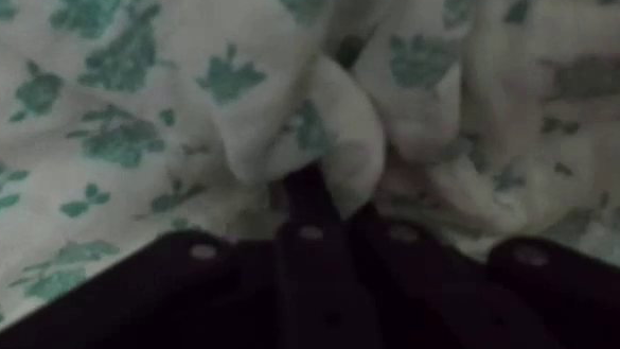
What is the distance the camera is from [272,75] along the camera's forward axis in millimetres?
135

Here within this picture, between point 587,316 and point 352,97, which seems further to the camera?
point 352,97

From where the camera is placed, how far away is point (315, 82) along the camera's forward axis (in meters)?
0.14

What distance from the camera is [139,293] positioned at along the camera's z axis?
0.11 m

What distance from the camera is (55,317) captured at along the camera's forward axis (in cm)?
10.1

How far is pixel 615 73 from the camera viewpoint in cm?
15.9

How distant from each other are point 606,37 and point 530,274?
0.05m

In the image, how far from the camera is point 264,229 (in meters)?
0.16

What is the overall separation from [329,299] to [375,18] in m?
0.06

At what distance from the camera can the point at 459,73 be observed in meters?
0.15

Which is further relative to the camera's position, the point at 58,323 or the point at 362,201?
the point at 362,201

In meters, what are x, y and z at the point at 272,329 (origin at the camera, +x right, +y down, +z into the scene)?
(-0.006, 0.025, 0.127)

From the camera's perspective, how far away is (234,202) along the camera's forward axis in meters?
0.16

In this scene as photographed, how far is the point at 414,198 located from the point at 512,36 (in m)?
0.04

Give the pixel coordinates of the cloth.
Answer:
(2, 16)

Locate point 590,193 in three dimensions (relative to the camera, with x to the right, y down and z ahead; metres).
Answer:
(0.056, 0.003, 0.172)

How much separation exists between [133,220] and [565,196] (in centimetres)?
8.8

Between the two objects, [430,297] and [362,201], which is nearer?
[430,297]
